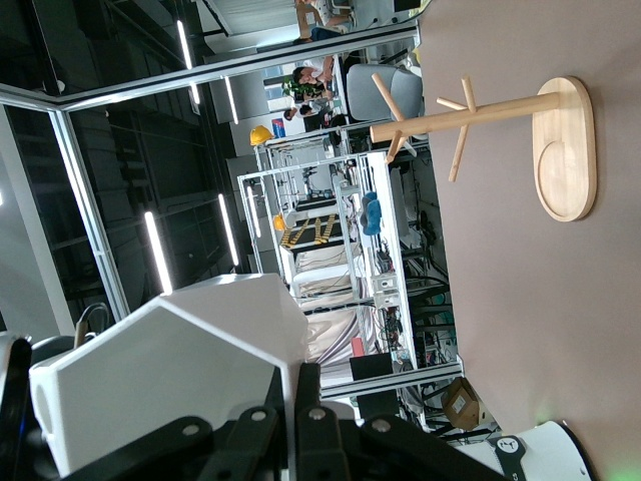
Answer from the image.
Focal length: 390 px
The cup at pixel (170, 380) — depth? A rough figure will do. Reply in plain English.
The depth of the cup at pixel (170, 380) is 17 centimetres.
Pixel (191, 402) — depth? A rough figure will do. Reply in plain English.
The depth of pixel (191, 402) is 18 centimetres.
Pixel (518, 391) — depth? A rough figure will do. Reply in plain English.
The depth of pixel (518, 391) is 91 centimetres.
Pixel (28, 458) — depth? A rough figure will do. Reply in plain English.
The depth of pixel (28, 458) is 26 centimetres.
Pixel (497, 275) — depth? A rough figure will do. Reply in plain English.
The depth of pixel (497, 275) is 92 centimetres.
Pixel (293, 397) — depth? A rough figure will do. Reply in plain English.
The depth of pixel (293, 397) is 13 centimetres.
